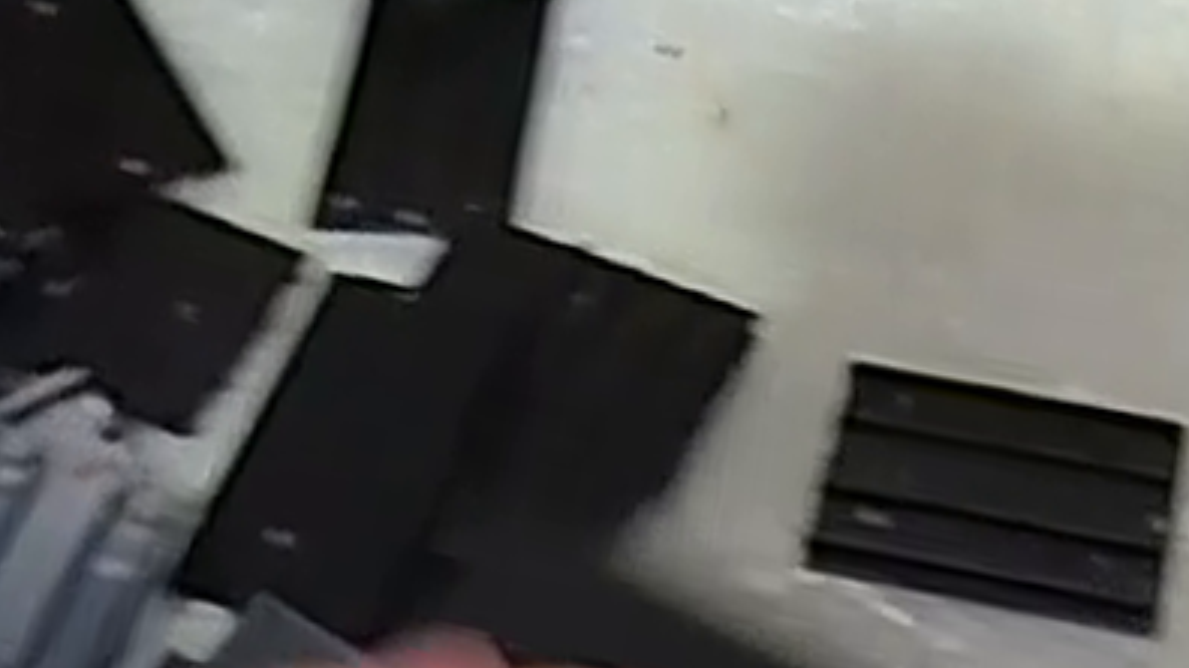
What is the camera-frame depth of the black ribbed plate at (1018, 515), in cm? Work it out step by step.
Edge pixels: (827, 463), (1168, 530)
Physical size across the view ≈ 5.4 cm
Size in the image = √((1168 − 827)² + (530 − 463)²) = 348 px
Focal length ≈ 2330 px
Depth = focal length × physical size / size in the image = 2330 × 5.4 / 348 = 36.2 cm
